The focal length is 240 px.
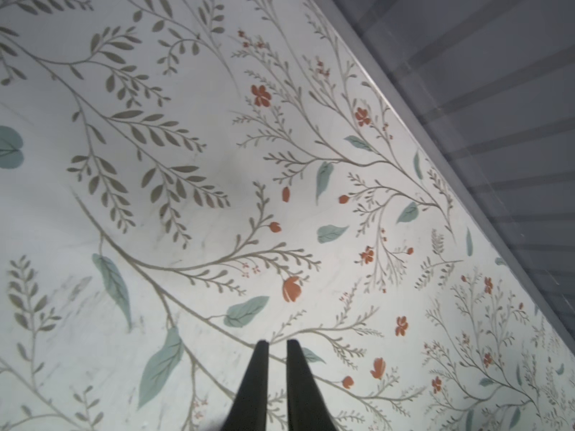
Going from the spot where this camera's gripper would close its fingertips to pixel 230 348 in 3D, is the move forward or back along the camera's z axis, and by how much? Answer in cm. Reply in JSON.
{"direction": "forward", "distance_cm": 5.2}

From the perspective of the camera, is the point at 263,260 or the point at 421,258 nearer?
the point at 263,260

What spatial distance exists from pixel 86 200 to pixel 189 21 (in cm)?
11.7

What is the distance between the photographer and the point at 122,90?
12.7 cm

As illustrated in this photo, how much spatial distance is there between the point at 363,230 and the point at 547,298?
404mm

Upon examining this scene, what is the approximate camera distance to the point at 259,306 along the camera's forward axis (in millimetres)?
157

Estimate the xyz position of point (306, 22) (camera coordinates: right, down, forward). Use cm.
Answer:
(1.4, -14.0, 18.7)

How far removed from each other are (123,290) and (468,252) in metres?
0.320

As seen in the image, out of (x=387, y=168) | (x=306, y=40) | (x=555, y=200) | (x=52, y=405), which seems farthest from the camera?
(x=555, y=200)

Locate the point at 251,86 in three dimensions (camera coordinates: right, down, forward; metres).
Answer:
(-0.025, -0.082, 0.163)

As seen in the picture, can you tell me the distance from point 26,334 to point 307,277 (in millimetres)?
151

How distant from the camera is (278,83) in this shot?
0.568 feet

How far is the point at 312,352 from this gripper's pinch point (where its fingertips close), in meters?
0.092

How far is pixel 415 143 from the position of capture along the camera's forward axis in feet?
0.791

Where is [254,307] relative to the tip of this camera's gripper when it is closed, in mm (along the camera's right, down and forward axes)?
(-17, 6, 61)

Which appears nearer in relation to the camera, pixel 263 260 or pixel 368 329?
pixel 263 260

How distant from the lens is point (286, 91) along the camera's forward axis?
0.576 feet

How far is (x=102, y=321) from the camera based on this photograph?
0.117 metres

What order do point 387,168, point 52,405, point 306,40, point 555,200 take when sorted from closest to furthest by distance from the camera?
1. point 52,405
2. point 306,40
3. point 387,168
4. point 555,200

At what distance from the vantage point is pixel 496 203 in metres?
0.311

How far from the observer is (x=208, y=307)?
0.467 ft

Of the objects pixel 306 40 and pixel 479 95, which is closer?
pixel 306 40

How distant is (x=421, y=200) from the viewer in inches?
9.46

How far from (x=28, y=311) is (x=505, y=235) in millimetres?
478

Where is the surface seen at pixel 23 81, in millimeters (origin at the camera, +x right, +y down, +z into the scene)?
(-125, -60, 108)

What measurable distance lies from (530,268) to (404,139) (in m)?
0.308

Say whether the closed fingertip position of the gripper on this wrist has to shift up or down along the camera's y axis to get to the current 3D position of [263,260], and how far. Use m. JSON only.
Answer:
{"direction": "up", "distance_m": 0.022}
